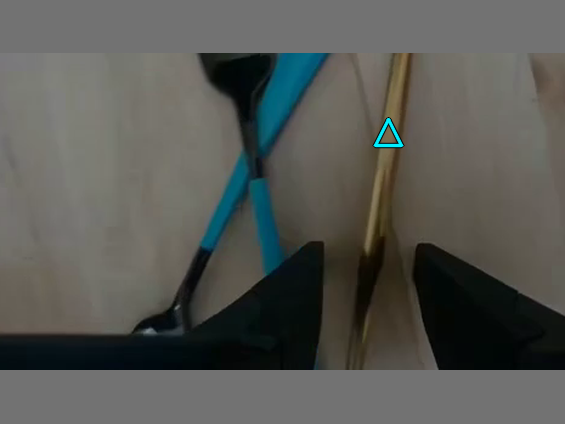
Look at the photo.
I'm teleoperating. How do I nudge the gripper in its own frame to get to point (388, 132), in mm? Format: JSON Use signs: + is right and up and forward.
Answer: {"right_mm": 3, "up_mm": 35, "forward_mm": 11}
